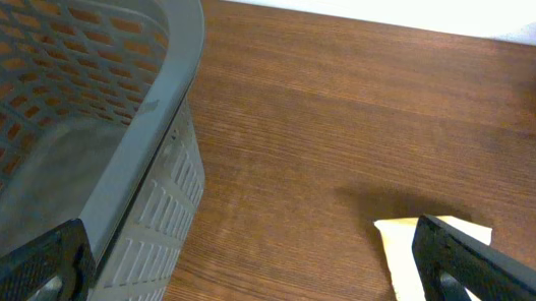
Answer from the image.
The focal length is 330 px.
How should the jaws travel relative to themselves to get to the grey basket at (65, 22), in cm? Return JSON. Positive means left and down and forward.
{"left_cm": 15.1, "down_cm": -2.6, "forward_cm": 20.1}
